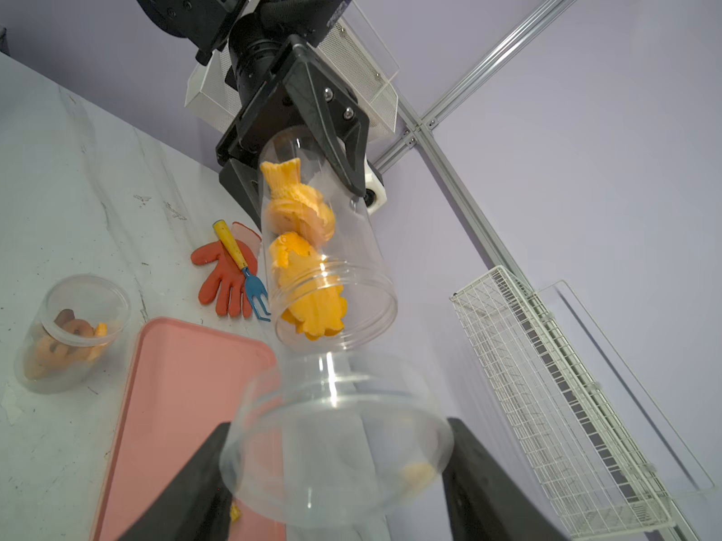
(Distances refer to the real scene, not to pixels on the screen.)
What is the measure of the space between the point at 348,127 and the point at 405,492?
0.627ft

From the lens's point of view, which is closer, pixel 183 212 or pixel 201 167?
pixel 183 212

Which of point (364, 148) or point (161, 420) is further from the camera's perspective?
point (161, 420)

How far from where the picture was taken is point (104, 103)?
0.56 metres

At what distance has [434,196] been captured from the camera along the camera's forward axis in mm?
729

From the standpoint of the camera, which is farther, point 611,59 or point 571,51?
point 571,51

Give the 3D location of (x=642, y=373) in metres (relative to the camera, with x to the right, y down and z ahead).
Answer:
(0.380, 0.130, 0.452)

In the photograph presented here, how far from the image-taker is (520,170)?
633 millimetres

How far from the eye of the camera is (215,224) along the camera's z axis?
1.851 ft

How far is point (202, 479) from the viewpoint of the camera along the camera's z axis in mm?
70

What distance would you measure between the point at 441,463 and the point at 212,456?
6.1 cm

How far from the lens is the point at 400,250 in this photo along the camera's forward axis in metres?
0.74

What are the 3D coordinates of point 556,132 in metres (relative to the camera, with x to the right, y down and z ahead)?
(0.371, -0.247, 0.612)

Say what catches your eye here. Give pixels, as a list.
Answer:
- clear lid [337, 435]

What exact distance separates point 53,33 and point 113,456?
0.65 metres

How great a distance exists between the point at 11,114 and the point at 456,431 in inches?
26.05

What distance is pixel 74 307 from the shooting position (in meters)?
0.24

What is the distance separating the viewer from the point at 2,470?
24.3cm
